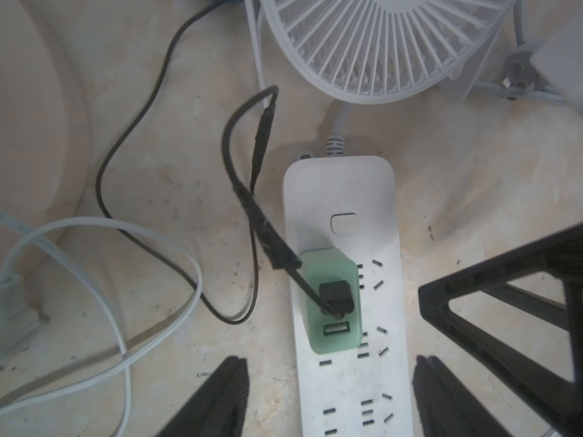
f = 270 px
Operator: Am I to the right of the white power strip at <356, 382>, meaning I should slide left? (Y/N)
Robot: N.
Operator: on the wrist cam picture how far up or down is the white power strip at <356, 382> from where the fingers aim
Report lengths in cm.
Robot: down: 7.8
Operator: How far ahead of your fingertips is the white power strip at <356, 382>, counting only the way the gripper faces (cm)? Just the number.
Robot: 3.7
